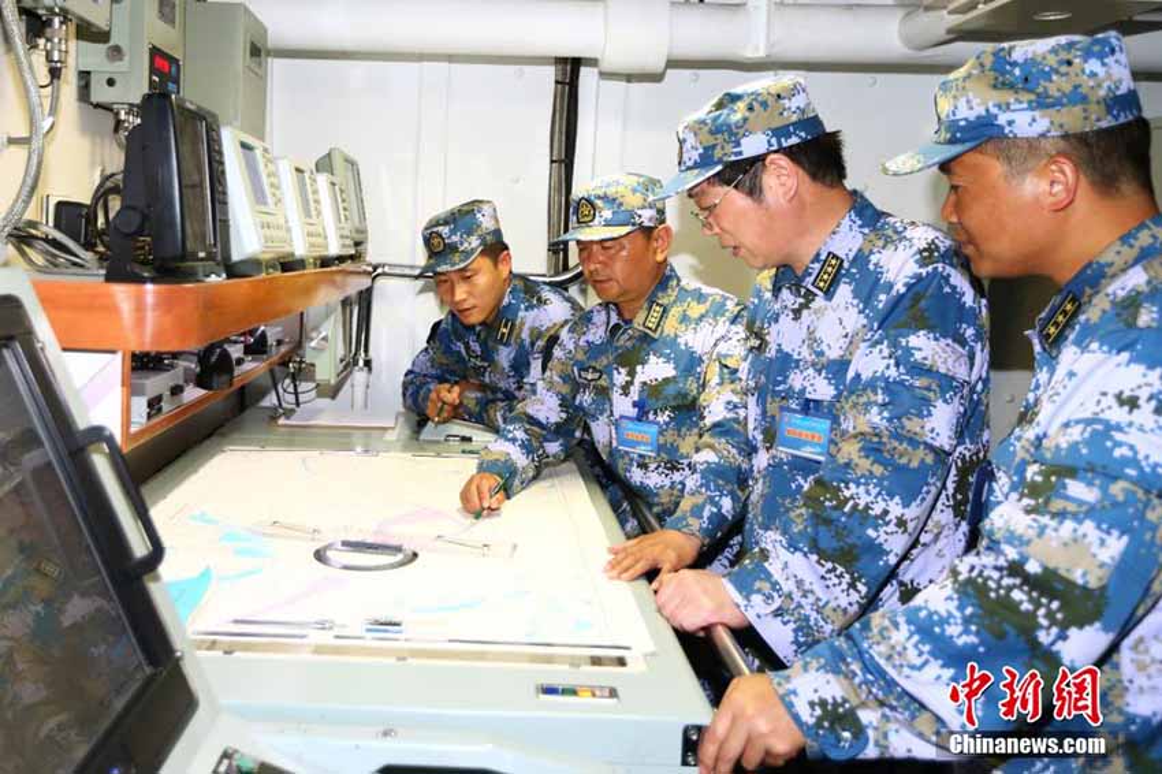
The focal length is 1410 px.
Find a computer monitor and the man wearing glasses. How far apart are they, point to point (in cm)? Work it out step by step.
Computer monitor: pixel (171, 197), depth ~ 178.7 cm
Man wearing glasses: pixel (830, 380), depth ~ 198.9 cm
Difference across the image ~ 90.1 cm
Depth difference = 198.9 - 178.7 = 20.2 cm
Total distance = sqrt(difference across the image**2 + depth difference**2) = sqrt(90.1**2 + 20.2**2) = 92.3 cm
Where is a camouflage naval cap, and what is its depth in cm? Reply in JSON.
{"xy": [1028, 96], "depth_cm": 161.0}
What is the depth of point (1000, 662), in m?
1.45
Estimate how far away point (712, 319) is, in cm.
258.9
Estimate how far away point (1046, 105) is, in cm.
160.3
